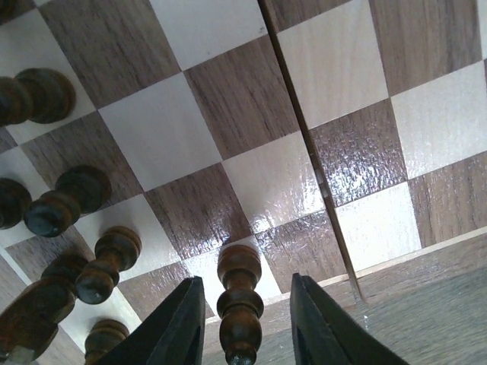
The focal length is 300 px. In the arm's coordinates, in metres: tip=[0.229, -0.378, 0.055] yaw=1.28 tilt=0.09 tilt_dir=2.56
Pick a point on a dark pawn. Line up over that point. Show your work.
Dark pawn: at (84, 189)
Going straight down, the gripper lands at: (248, 293)
Error right in the image ≈ -0.052 m
Error up in the image ≈ 0.033 m
Image right, in the arm's axes = (cos(yaw), sin(yaw)) = (cos(1.28), sin(1.28)) = (0.287, 0.958)
Image up, in the arm's axes = (-sin(yaw), cos(yaw)) = (-0.958, 0.287)
Move = error right × image right + error up × image up = -0.052 × (0.287, 0.958) + 0.033 × (-0.958, 0.287) = (-0.047, -0.040) m
New position = tip + move = (0.229, -0.378) + (-0.047, -0.040) = (0.182, -0.418) m
Distance to move = √((-0.047)² + (-0.040)²) = 0.062 m
Lined up before the move (within 0.02 m)? 0.062 ≥ 0.02, so no
